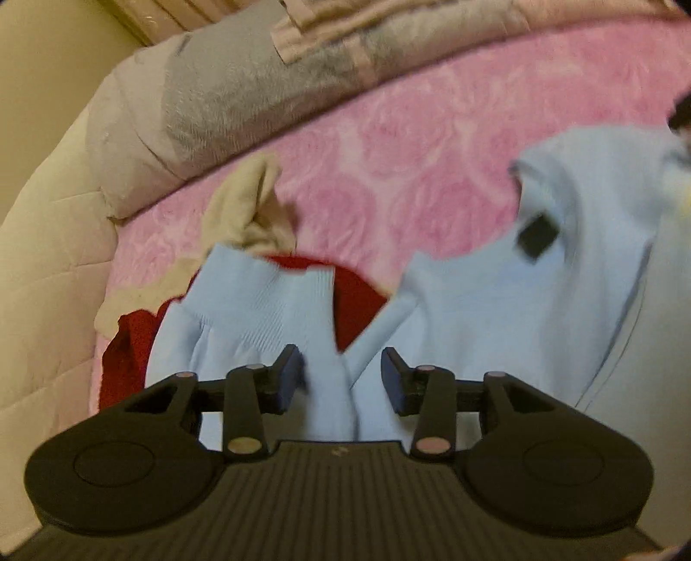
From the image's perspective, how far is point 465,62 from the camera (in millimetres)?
354

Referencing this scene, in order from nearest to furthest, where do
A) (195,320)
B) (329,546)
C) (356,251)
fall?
(329,546)
(195,320)
(356,251)

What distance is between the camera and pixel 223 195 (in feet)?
0.86

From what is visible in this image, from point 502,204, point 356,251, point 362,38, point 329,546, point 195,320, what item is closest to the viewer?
point 329,546

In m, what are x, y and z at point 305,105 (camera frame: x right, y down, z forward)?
(-0.048, -0.250, 0.426)

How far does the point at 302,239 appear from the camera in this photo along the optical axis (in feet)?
1.04

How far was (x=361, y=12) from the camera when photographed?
13.19 inches

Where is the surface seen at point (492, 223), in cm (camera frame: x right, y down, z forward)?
(12.5, -4.2, 23.7)

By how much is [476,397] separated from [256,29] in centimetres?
56.5

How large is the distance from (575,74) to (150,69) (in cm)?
73.7

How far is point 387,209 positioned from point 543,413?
248 millimetres

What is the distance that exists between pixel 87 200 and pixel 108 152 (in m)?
0.11

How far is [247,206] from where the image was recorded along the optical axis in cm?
25.4

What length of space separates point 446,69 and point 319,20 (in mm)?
191

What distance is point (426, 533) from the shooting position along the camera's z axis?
3.8cm

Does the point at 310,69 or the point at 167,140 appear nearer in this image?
the point at 310,69

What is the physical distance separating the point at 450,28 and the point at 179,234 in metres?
0.49

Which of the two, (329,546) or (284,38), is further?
(284,38)

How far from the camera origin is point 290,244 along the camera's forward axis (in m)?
0.31

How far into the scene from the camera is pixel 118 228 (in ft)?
1.88

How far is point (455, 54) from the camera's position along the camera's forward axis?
37.1 cm

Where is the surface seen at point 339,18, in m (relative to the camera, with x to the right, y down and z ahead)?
(0.002, -0.358, 0.342)

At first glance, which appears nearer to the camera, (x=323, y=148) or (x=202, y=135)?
(x=323, y=148)
